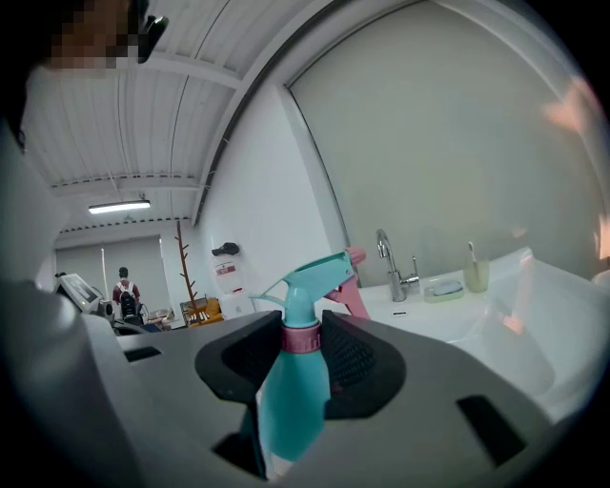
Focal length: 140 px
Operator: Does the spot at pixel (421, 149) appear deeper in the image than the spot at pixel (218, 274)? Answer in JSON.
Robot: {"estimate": false}
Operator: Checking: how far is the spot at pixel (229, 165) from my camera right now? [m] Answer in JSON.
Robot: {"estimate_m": 1.50}
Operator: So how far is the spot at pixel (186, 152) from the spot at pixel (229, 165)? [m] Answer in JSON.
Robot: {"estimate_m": 0.92}
